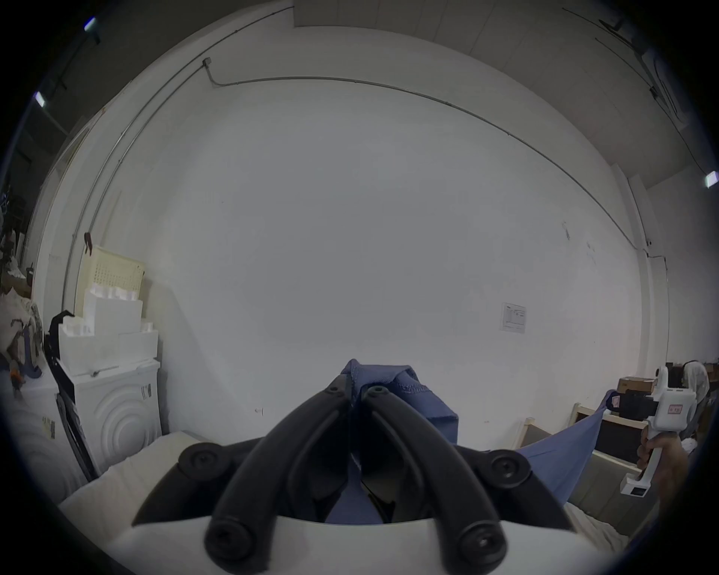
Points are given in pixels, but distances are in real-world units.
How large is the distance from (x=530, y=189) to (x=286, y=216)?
1783 millimetres

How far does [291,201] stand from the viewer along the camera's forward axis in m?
1.02

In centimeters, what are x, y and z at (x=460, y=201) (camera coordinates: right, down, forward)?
(59.8, -51.8, 111.3)

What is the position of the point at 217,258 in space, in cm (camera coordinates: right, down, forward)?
(-74.3, -15.7, 94.5)

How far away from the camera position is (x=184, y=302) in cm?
89.7

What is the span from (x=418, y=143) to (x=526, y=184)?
0.94 meters

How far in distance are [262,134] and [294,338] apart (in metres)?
1.30

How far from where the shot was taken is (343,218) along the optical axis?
102.8cm

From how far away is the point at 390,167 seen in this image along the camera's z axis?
1098 millimetres

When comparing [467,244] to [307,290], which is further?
[467,244]

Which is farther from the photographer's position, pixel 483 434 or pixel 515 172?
pixel 515 172

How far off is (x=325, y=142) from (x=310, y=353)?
1.20 m

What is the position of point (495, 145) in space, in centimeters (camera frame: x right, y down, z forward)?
(111.9, -118.2, 125.2)

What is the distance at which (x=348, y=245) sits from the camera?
101.0cm

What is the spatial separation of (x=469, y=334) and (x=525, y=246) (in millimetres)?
755

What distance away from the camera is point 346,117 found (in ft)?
3.73

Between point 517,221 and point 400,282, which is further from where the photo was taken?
point 517,221

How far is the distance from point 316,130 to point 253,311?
45.46 inches

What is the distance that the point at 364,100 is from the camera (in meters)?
1.19

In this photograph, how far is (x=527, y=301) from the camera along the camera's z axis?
1065 mm

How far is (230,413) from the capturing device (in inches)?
32.93
